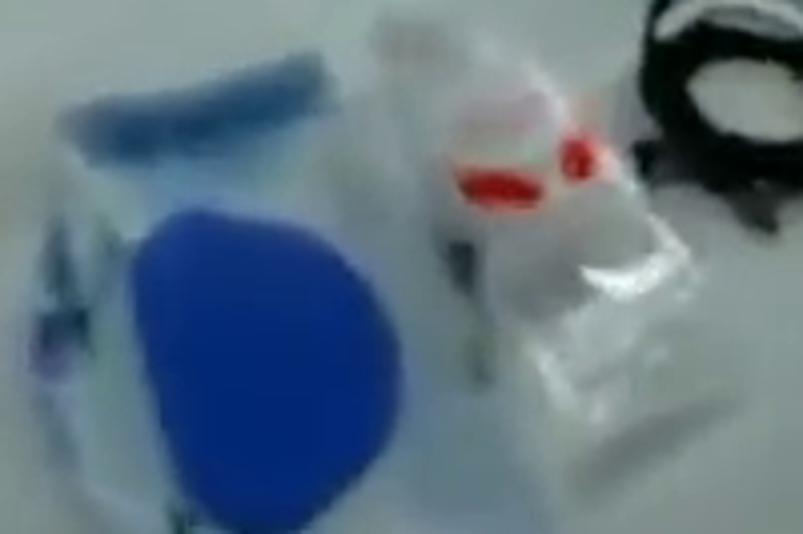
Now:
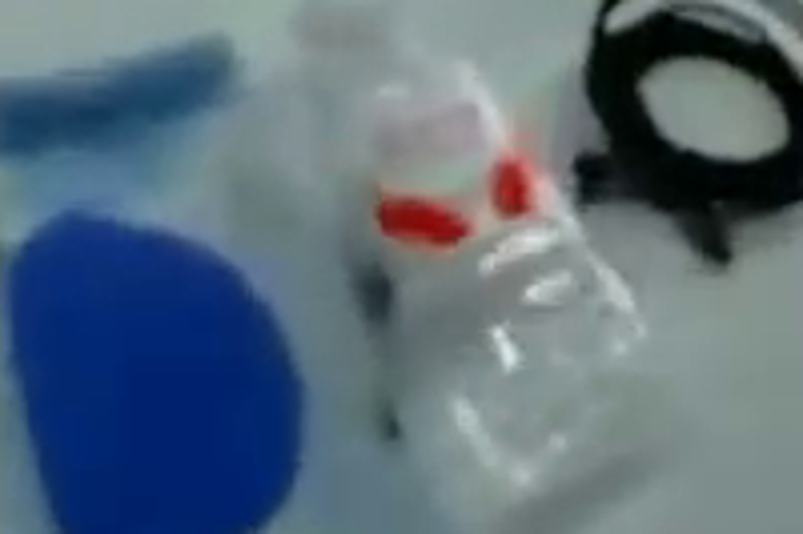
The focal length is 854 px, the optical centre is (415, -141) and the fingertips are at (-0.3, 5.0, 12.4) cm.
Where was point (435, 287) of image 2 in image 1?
[514, 249]
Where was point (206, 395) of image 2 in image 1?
[312, 361]
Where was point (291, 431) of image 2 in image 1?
[390, 388]
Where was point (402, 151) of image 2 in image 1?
[479, 128]
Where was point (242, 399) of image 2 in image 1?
[345, 363]
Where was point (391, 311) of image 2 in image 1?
[476, 274]
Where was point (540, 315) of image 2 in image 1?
[609, 271]
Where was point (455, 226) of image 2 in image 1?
[530, 190]
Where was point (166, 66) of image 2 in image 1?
[264, 81]
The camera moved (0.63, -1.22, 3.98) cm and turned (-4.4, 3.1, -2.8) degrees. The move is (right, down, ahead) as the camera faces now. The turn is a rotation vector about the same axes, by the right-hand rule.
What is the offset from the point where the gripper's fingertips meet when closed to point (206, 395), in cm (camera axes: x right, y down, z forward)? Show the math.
Match in image 1: (312, 361)
Lens distortion: too large to triangulate
Depth by eye ≈ 18.2 cm
Right of the camera ≈ -5.3 cm
Down from the camera ≈ 13.7 cm
Offset = (right, down, depth) − fingertips = (-5.3, 13.7, 18.2) − (-0.3, 5.0, 12.4) = (-5.0, 8.7, 5.8) cm
Would closing now pinch that exact spot? no
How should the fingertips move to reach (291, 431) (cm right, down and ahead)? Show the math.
Match in image 1: (390, 388)
Lens distortion: too large to triangulate
Depth by eye ≈ 17.9 cm
Right of the camera ≈ -3.1 cm
Down from the camera ≈ 14.5 cm
Offset = (right, down, depth) − fingertips = (-3.1, 14.5, 17.9) − (-0.3, 5.0, 12.4) = (-2.8, 9.5, 5.5) cm
Would closing now pinch that exact spot? no
